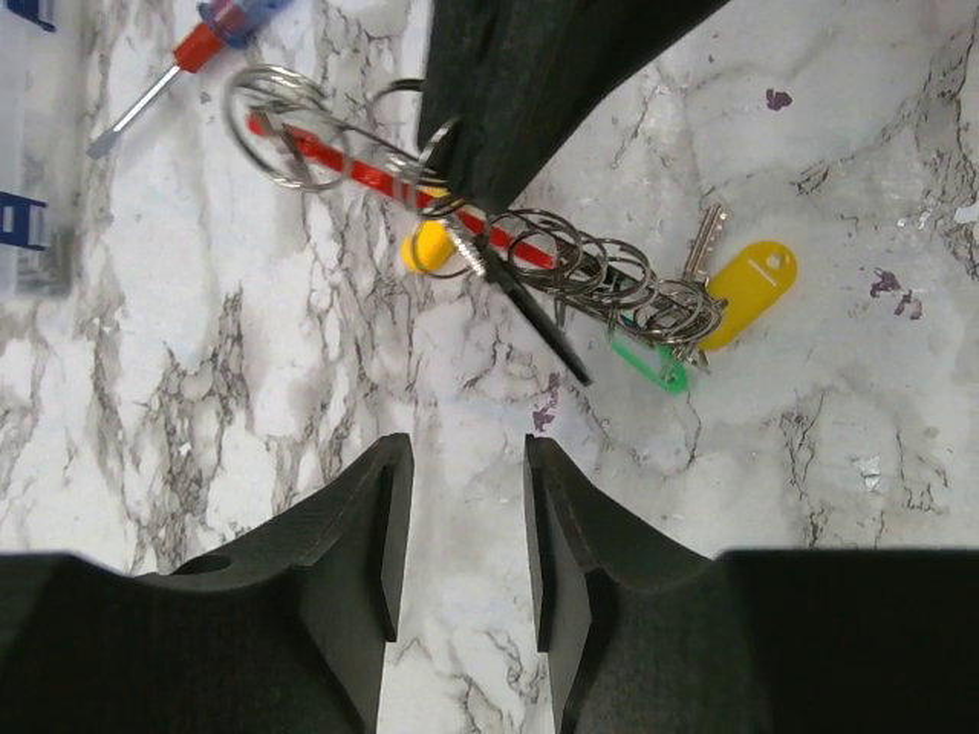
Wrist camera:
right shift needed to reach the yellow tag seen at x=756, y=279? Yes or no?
Yes.
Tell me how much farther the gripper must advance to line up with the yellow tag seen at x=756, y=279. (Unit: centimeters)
9.1
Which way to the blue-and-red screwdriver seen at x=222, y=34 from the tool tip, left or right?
left
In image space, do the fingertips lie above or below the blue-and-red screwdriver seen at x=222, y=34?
Below.
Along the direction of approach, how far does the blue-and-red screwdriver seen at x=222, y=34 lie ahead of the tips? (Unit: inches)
9.2
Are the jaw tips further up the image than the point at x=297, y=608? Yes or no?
Yes.
